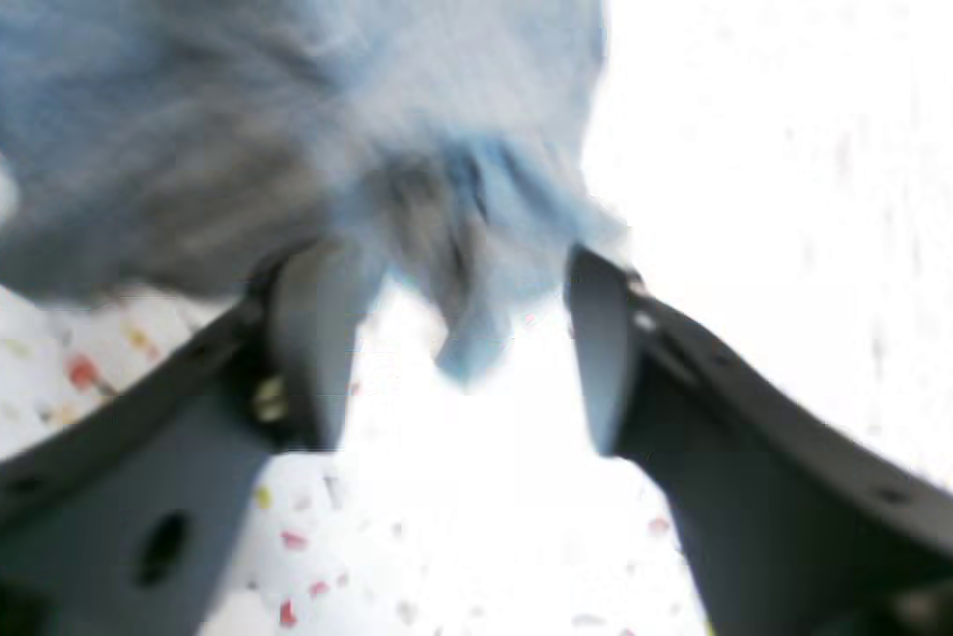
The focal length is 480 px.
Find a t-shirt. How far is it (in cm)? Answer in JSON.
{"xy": [246, 133], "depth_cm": 23.2}
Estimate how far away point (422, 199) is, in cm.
25.2
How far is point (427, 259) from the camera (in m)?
0.252
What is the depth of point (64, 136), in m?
0.226
